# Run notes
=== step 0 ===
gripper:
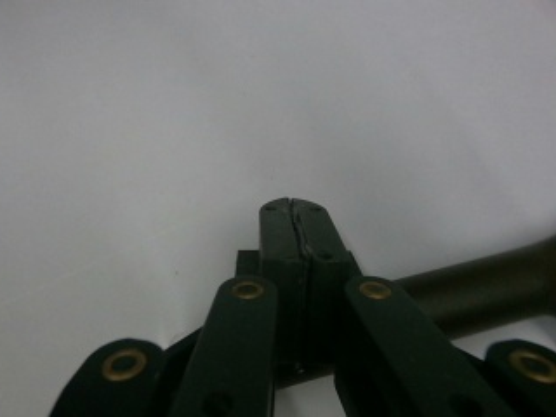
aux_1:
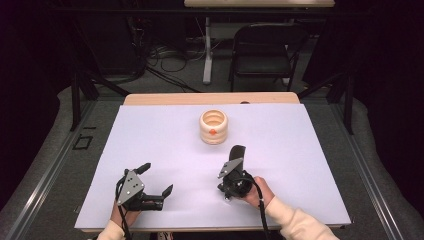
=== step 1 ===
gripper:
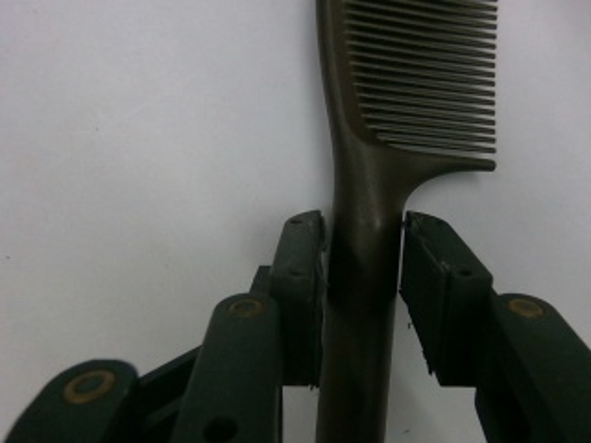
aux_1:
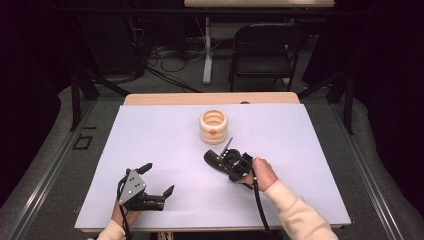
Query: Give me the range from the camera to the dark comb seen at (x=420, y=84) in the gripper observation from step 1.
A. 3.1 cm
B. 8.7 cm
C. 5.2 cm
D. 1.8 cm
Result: B.
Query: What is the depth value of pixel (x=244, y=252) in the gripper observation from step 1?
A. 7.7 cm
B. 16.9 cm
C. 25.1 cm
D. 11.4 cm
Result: D.
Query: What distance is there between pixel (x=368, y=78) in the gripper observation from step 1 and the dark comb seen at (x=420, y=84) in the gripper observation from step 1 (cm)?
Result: 1.2 cm
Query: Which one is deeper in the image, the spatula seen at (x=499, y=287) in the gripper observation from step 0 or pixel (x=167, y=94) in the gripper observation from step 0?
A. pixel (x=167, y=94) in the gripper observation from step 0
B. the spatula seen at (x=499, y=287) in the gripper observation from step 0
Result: A.
